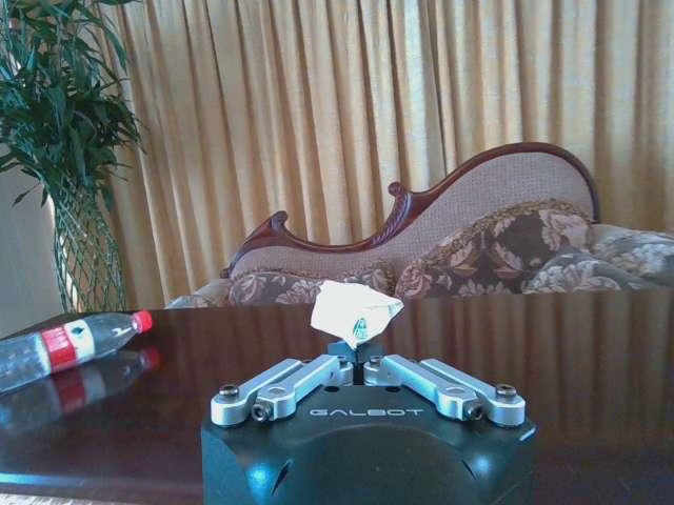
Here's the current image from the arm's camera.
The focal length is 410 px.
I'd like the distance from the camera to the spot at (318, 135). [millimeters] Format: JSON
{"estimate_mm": 2377}

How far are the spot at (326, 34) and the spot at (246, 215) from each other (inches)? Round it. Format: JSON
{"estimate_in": 45}

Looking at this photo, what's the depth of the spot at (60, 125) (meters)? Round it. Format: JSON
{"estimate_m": 1.87}

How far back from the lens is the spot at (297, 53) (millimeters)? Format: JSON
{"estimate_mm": 2308}

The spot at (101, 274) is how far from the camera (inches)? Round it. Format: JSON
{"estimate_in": 82}

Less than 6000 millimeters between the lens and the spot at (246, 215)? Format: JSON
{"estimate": true}

